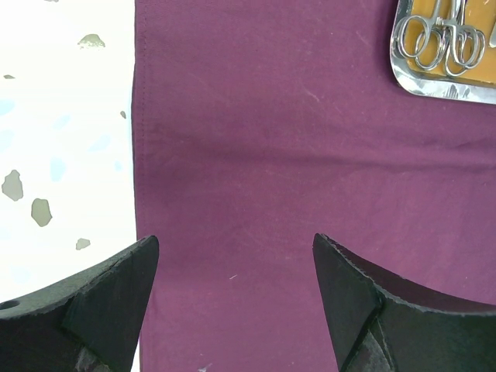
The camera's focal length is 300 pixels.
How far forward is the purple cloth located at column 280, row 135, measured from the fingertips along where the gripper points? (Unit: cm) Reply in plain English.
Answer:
10.1 cm.
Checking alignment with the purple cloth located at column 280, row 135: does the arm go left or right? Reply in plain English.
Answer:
Easy: right.
